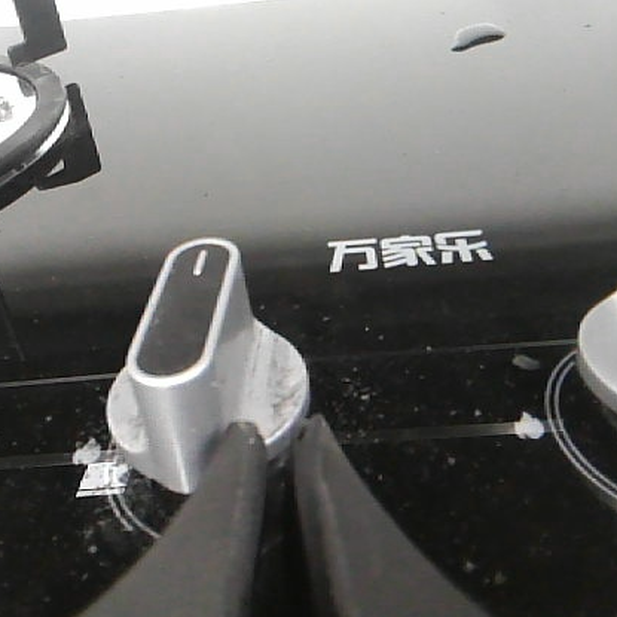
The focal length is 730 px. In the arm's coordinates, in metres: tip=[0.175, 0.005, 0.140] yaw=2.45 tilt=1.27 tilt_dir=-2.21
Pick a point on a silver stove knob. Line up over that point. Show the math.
Silver stove knob: at (192, 363)
Where the gripper would land: (299, 583)
Gap right in the image ≈ -0.014 m
Gap up in the image ≈ 0.018 m
Image right, in the arm's axes = (cos(yaw), sin(yaw)) = (cos(2.45), sin(2.45)) = (-0.770, 0.638)
Image up, in the arm's axes = (-sin(yaw), cos(yaw)) = (-0.638, -0.770)
Move = gap right * image right + gap up * image up = -0.014 * (-0.770, 0.638) + 0.018 * (-0.638, -0.770) = (-0.001, -0.023) m
Goal = tip + move = (0.175, 0.005) + (-0.001, -0.023) = (0.174, -0.018) m
Length of the move = sqrt((-0.001)^2 + (-0.023)^2) = 0.023 m
Lined up to begin with (within 0.02 m)? 0.023 >= 0.02, so no
